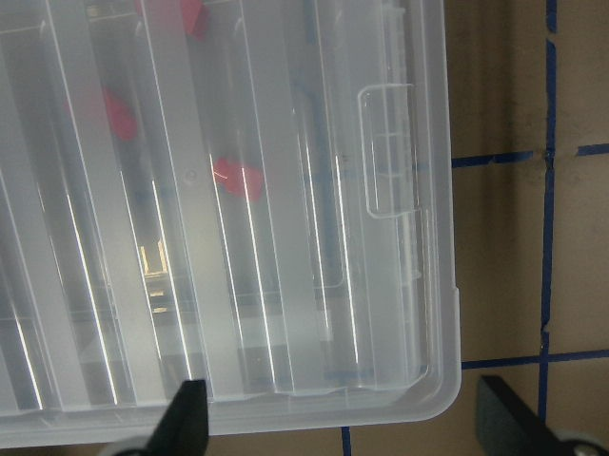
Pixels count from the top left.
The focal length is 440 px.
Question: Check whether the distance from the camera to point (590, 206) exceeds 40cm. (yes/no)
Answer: Yes

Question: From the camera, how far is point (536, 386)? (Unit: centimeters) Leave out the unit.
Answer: 52.2

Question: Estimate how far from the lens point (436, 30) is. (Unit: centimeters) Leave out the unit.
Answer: 24.9

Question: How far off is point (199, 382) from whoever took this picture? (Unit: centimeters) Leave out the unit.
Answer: 14.2

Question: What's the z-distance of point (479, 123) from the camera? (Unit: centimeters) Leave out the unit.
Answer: 45.5

